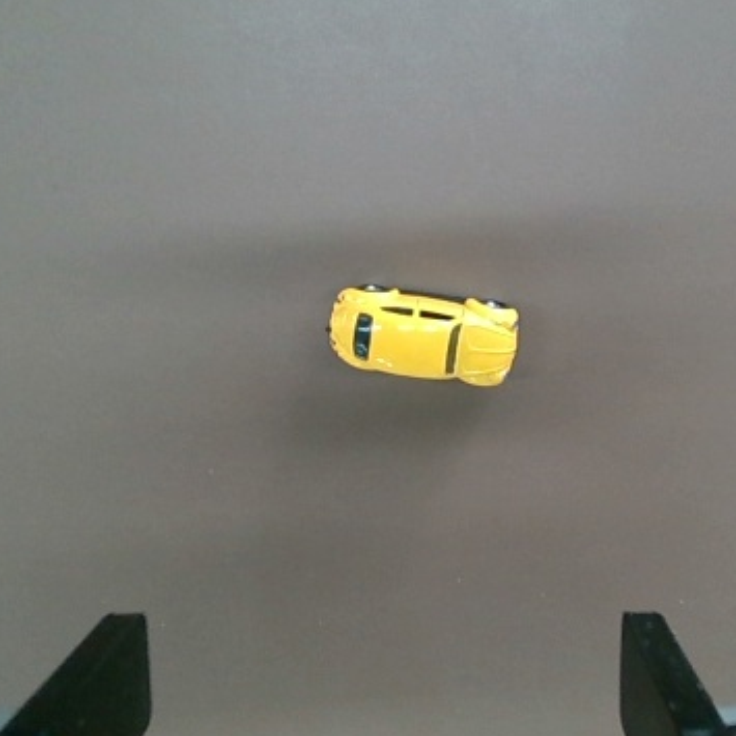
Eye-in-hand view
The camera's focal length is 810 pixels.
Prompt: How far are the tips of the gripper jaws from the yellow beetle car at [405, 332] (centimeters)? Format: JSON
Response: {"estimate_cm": 27.5}

